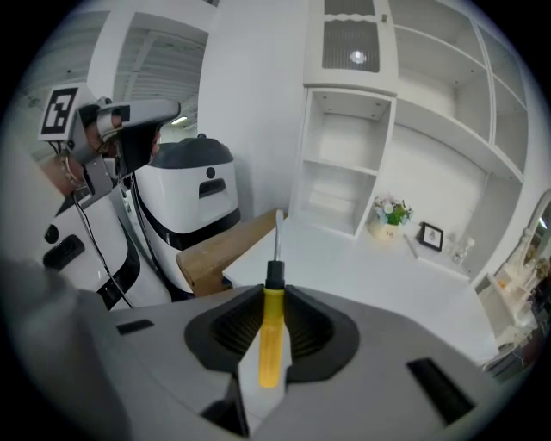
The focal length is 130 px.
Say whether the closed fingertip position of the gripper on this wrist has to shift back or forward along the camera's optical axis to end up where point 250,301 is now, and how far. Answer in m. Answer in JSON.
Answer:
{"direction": "back", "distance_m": 0.023}

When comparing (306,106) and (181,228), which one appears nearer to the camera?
(306,106)

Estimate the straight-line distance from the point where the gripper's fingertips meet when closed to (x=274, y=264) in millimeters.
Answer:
16

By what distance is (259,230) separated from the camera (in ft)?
1.926

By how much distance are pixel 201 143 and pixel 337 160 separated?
2.102 feet

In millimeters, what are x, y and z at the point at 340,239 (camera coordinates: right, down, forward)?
(239, 68, 457)

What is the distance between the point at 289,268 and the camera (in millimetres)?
334

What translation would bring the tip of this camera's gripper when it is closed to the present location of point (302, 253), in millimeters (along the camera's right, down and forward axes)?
(85, 46, 277)

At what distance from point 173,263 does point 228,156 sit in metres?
0.661

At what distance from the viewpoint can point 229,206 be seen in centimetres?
72.7

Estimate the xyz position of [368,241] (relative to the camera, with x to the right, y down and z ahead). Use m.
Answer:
(0.368, 0.082, 0.453)

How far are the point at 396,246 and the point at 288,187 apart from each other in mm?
632

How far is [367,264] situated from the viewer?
351 mm

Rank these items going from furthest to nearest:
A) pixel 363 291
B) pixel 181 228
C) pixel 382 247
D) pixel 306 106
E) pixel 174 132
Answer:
pixel 174 132 > pixel 181 228 > pixel 382 247 > pixel 306 106 > pixel 363 291

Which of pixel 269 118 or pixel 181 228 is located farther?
pixel 269 118

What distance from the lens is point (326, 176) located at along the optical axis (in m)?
0.617

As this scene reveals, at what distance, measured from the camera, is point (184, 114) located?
2748mm

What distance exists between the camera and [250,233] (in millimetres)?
557

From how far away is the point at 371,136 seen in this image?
44.8 cm

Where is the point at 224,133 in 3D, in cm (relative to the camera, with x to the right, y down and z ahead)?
(-40.4, -67.0, 84.8)

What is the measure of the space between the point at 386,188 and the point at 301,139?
46.9 cm

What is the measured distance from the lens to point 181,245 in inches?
20.83

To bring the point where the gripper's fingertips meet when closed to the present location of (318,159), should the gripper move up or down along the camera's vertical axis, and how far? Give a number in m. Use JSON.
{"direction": "up", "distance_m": 0.266}

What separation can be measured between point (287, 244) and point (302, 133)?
1.267 ft

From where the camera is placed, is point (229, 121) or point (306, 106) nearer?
point (306, 106)

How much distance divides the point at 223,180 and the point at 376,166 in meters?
0.681

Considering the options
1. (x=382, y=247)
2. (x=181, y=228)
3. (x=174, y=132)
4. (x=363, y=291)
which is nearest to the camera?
(x=363, y=291)
